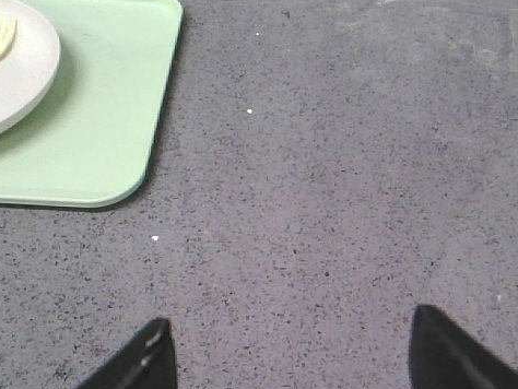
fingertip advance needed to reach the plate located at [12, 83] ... 13.9 in
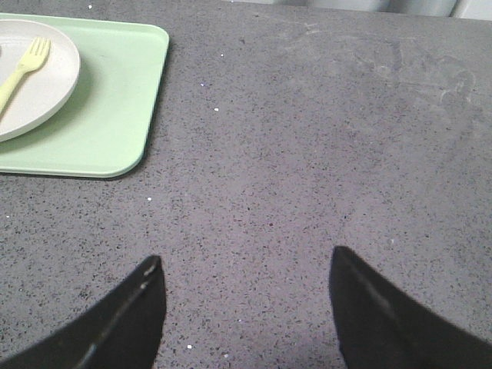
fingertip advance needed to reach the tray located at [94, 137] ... 11.5 in
